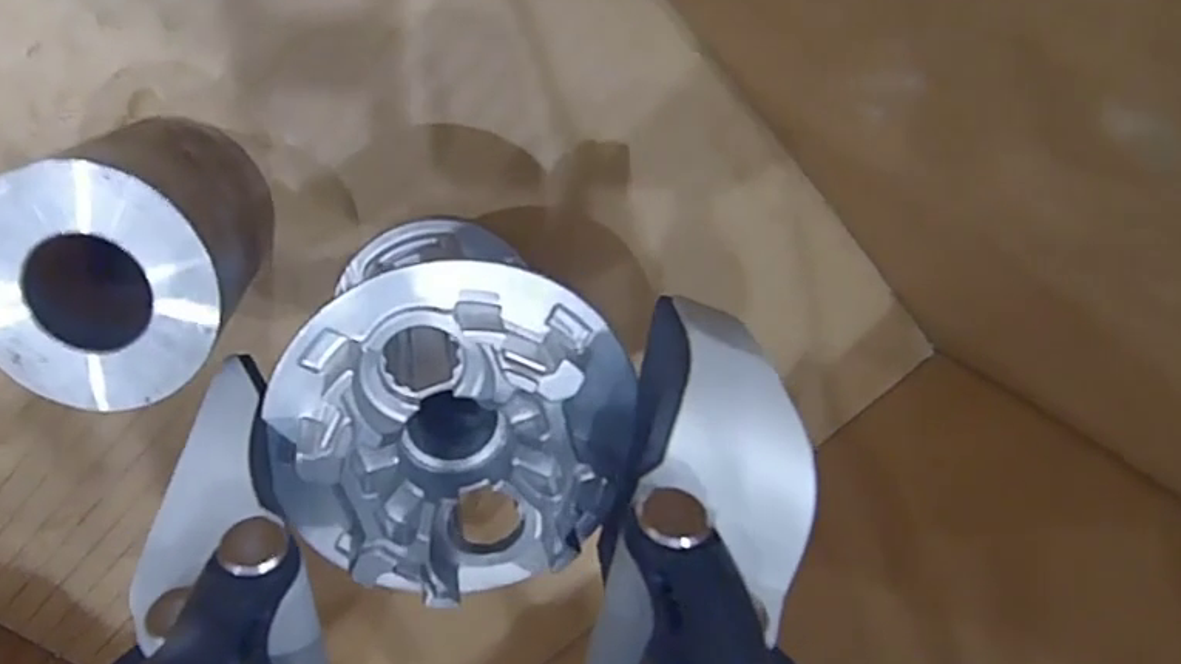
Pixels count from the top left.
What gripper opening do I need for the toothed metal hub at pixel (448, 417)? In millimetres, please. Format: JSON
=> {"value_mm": 51}
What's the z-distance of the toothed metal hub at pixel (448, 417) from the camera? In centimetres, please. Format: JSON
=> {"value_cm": 11.3}
